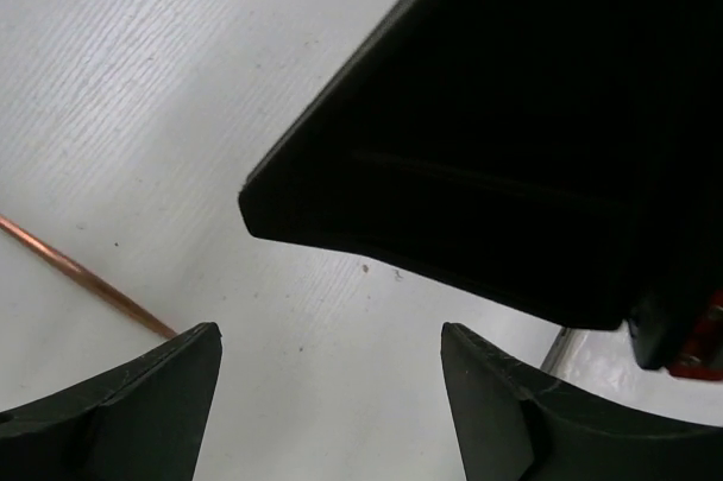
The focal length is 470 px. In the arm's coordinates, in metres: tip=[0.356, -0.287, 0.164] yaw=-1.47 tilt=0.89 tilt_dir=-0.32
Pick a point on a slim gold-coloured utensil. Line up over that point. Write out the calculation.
Slim gold-coloured utensil: pixel (52, 257)
Going straight down, the gripper lands at: (228, 288)
Offset right in the image ~ -0.090 m
Offset up in the image ~ 0.022 m
Image right, in the arm's axes = (cos(yaw), sin(yaw)) = (cos(-1.47), sin(-1.47)) = (0.101, -0.995)
Image up, in the arm's axes = (-sin(yaw), cos(yaw)) = (0.995, 0.101)
Move = offset right * image right + offset up * image up = -0.090 * (0.101, -0.995) + 0.022 * (0.995, 0.101) = (0.013, 0.092) m
Target = tip + move = (0.356, -0.287) + (0.013, 0.092) = (0.369, -0.195) m
Distance to move = sqrt(0.013**2 + 0.092**2) = 0.093 m
Lined up before the move (within 0.02 m)? 0.093 >= 0.02, so no
